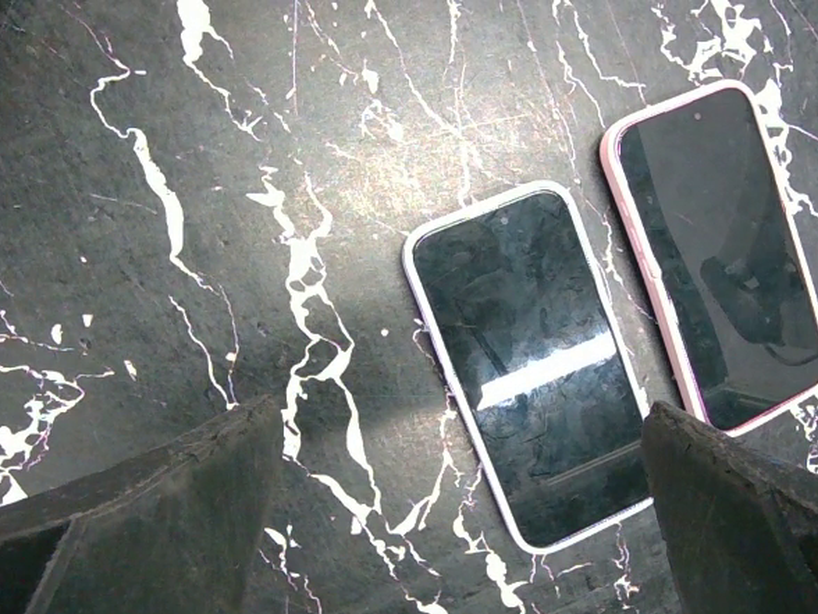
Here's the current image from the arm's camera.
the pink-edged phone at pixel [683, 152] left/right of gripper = Right
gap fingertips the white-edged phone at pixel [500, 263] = 11.1 cm
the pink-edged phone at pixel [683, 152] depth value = 25.8 cm
